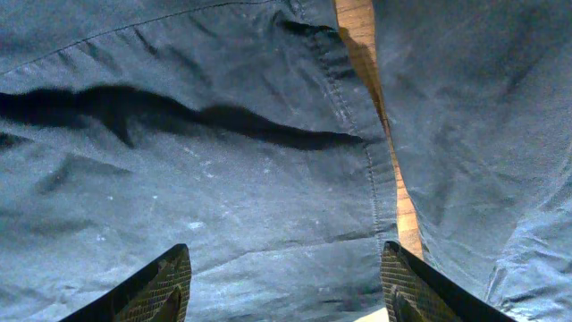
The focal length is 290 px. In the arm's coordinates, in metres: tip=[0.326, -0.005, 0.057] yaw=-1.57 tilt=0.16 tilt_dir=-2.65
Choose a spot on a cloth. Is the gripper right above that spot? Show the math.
Cloth: at (191, 130)
Spot straight below the gripper: (274, 153)
Error right in the image ≈ -0.041 m
Error up in the image ≈ 0.015 m
Image right, in the arm's axes = (cos(yaw), sin(yaw)) = (cos(-1.57), sin(-1.57)) = (0.001, -1.000)
Image up, in the arm's axes = (-sin(yaw), cos(yaw)) = (1.000, 0.001)
Move = error right × image right + error up × image up = -0.041 × (0.001, -1.000) + 0.015 × (1.000, 0.001) = (0.015, 0.041) m
New position = tip + move = (0.326, -0.005) + (0.015, 0.041) = (0.341, 0.036) m
Distance to move = √(0.015² + 0.041²) = 0.044 m
Lined up (within 0.02 m)? 0.044 ≥ 0.02, so no
